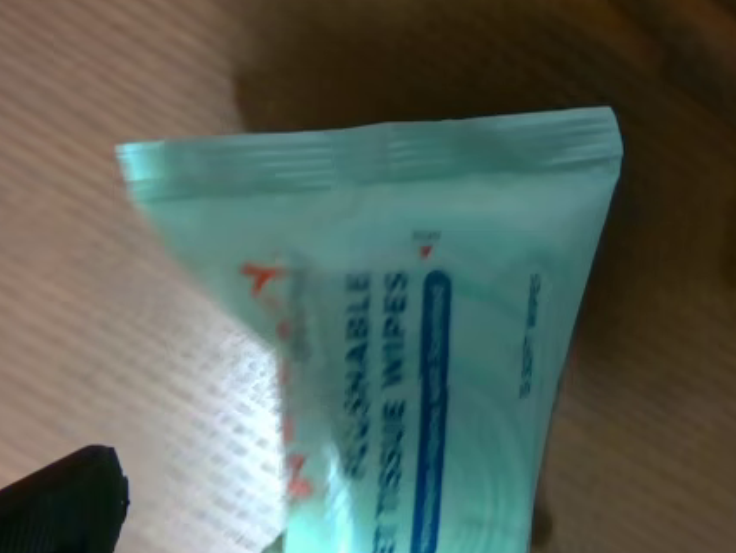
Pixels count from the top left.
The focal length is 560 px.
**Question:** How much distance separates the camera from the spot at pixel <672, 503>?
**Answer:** 13.7 cm.

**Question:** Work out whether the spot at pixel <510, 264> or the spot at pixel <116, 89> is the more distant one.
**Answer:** The spot at pixel <116, 89>.

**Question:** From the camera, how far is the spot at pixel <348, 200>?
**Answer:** 9.2 cm.

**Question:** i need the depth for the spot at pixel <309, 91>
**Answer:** 12.0 cm.

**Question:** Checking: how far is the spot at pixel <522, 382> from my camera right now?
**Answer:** 9.6 cm.

